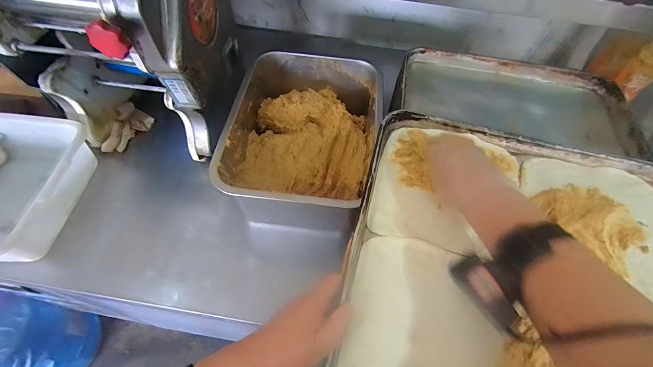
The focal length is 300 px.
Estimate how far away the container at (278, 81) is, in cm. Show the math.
Endpoints: (222, 129), (377, 129)
Actual span ≈ 29.4 cm
Span in pixels = 377 - 222 = 155 px
Depth = focal length × actual span / span in pixels = 300 × 29.4 / 155 = 56.9 cm
